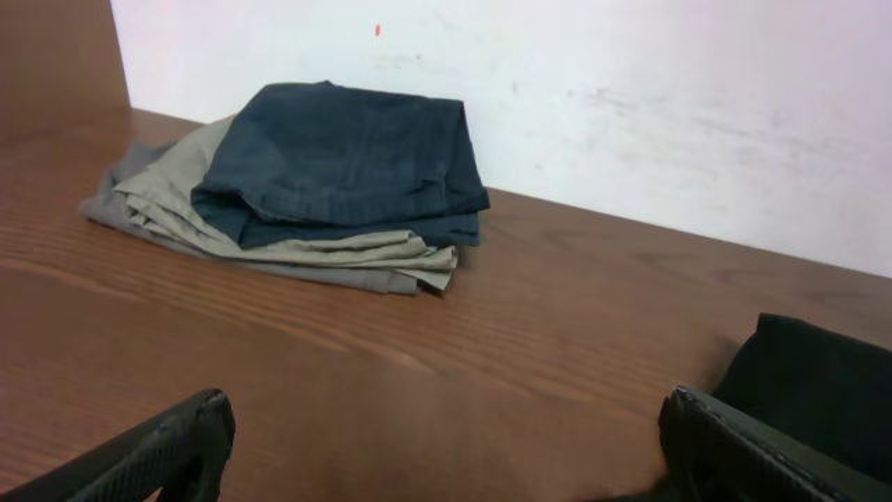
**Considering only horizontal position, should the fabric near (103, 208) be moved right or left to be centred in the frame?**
right

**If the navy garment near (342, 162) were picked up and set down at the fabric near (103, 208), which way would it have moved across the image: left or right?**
left

